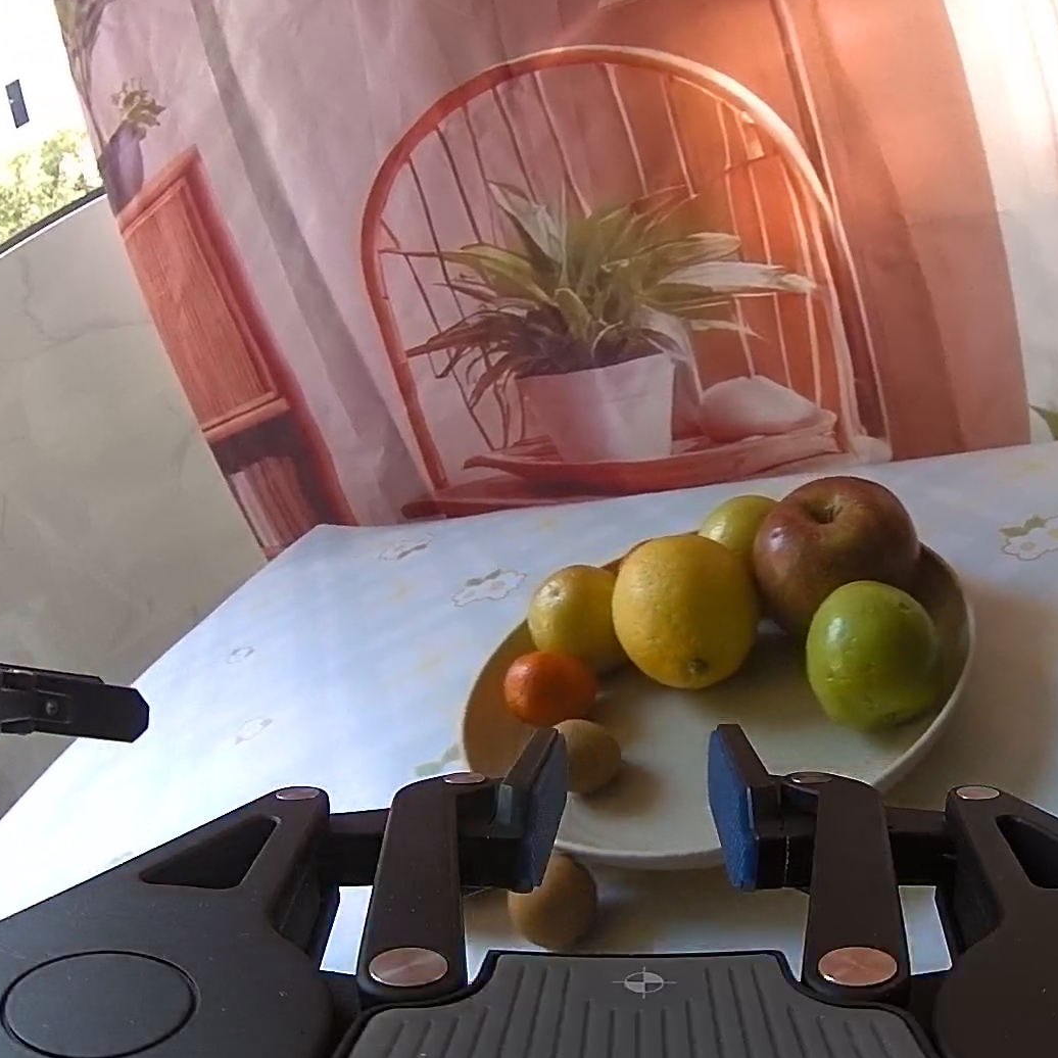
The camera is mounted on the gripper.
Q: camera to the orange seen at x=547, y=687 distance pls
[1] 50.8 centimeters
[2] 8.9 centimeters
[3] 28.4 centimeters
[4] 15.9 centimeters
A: 3
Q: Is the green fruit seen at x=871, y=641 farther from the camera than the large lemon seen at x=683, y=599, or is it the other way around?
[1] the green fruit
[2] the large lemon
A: 2
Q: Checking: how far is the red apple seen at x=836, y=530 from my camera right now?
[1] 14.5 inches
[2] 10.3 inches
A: 2
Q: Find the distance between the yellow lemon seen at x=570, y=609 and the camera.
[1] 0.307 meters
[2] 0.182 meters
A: 1
